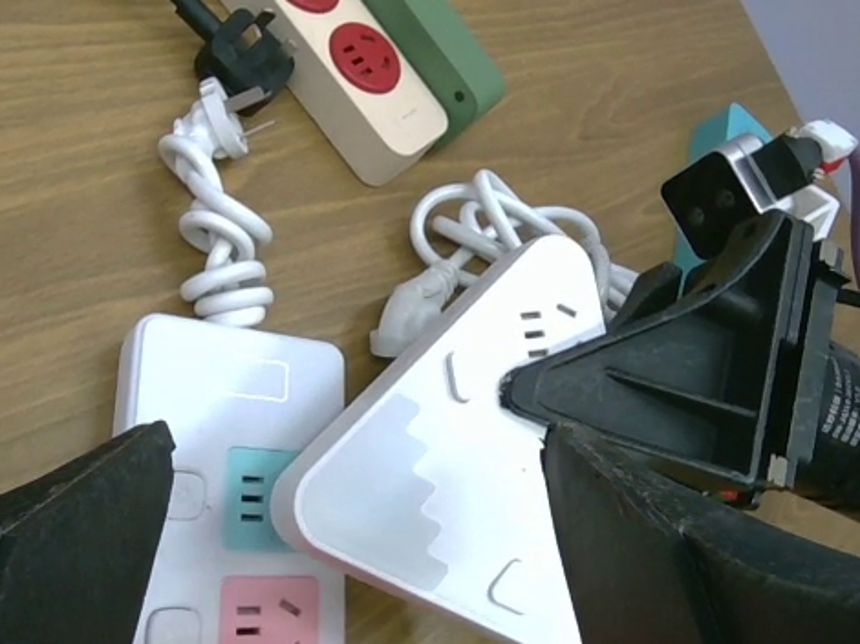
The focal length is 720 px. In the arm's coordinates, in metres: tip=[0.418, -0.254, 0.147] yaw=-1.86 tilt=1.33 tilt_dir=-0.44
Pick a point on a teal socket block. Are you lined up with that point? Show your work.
Teal socket block: pixel (253, 467)
Going straight down, the gripper lands at: (213, 514)
Error right in the picture ~ 0.013 m
Error up in the picture ~ 0.017 m
Picture right, in the arm's axes = (cos(yaw), sin(yaw)) = (cos(-1.86), sin(-1.86)) = (-0.285, -0.958)
Picture up, in the arm's axes = (-sin(yaw), cos(yaw)) = (0.958, -0.285)
Move = error right * picture right + error up * picture up = 0.013 * (-0.285, -0.958) + 0.017 * (0.958, -0.285) = (0.013, -0.017) m
Goal = tip + move = (0.418, -0.254) + (0.013, -0.017) = (0.431, -0.271) m
Distance to move = sqrt(0.013**2 + (-0.017)**2) = 0.021 m
Lined up (within 0.02 m)? 0.021 >= 0.02, so no
